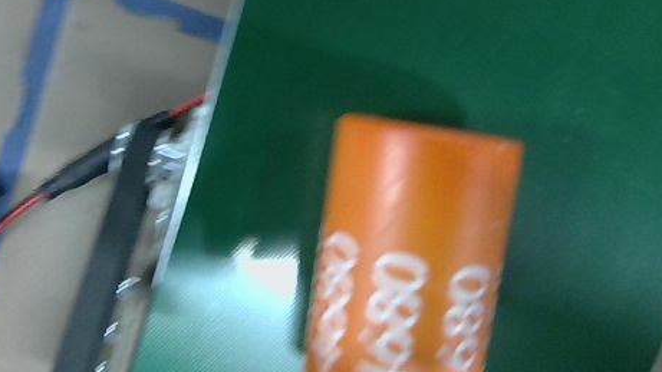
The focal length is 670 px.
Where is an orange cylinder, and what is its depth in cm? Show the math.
Location: (421, 194)
Opposite edges: (315, 278), (493, 307)
Apparent span = sqrt((493 - 315)^2 + (307 - 278)^2) = 180 px
Actual span: about 4.7 cm
Depth = focal length * actual span / apparent span = 670 * 4.7 / 180 = 17.5 cm
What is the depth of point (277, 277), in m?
0.197
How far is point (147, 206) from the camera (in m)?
0.221
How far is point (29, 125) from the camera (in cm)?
26.2
